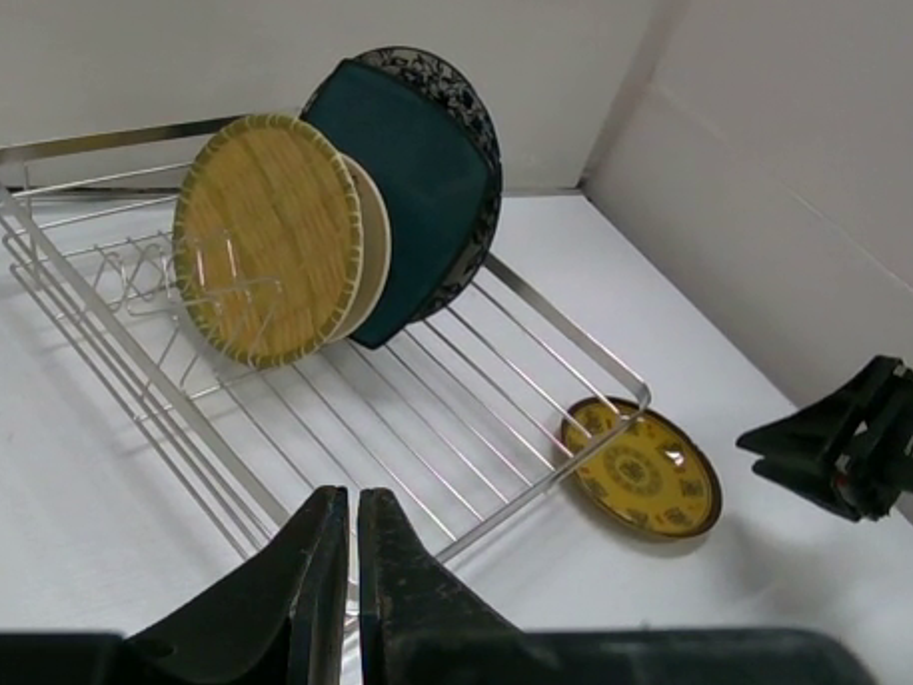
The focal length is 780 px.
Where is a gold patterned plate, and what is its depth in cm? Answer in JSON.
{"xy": [266, 232], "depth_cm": 55.2}
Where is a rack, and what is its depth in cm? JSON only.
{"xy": [444, 418], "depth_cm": 63.8}
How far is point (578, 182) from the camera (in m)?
1.062
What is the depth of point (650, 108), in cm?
96.2
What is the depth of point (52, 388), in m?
0.532
